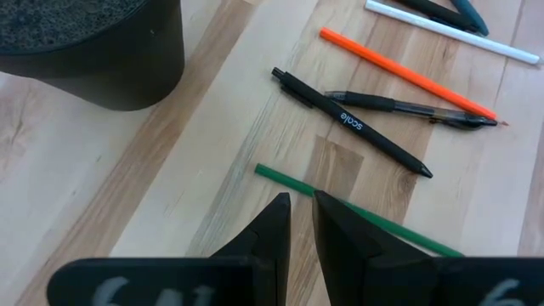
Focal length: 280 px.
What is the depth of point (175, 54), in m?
0.184
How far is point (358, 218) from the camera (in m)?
0.078
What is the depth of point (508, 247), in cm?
20.4
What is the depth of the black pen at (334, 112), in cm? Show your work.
Actual size ≈ 14.6 cm
Opposite edges: (272, 73), (432, 175)
Apparent size = √((432 − 272)² + (175 − 73)²) = 190 px
Depth = focal length × actual size ÷ apparent size = 280 × 14.6 ÷ 190 = 21.5 cm
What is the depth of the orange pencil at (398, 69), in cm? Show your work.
Actual size ≈ 16.1 cm
Opposite edges: (320, 30), (494, 118)
Apparent size = √((494 − 320)² + (118 − 30)²) = 195 px
Depth = focal length × actual size ÷ apparent size = 280 × 16.1 ÷ 195 = 23.1 cm
